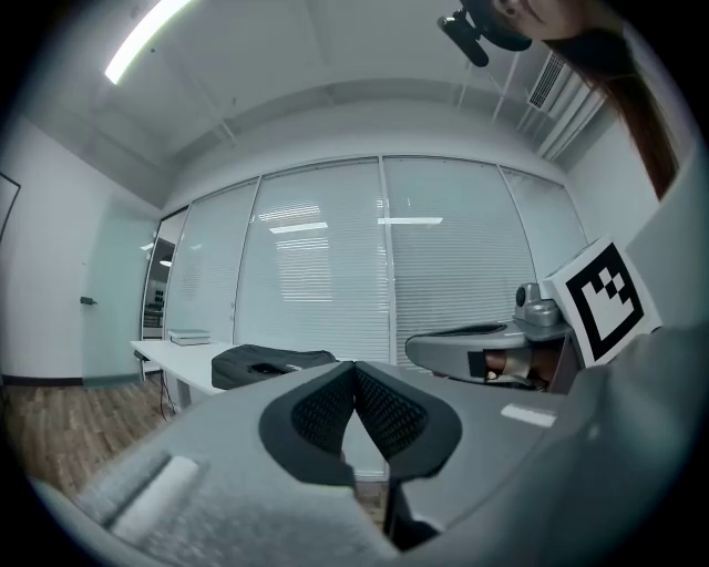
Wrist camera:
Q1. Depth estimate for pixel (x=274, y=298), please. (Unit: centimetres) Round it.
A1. 107 cm

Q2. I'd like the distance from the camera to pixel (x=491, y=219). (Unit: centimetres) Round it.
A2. 103 cm

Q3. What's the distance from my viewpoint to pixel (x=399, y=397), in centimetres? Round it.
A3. 6 cm

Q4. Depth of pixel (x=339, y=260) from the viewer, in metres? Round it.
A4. 1.08 m

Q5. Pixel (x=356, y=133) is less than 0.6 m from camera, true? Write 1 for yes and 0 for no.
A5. 0

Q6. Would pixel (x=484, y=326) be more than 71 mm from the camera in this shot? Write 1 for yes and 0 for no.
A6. 1

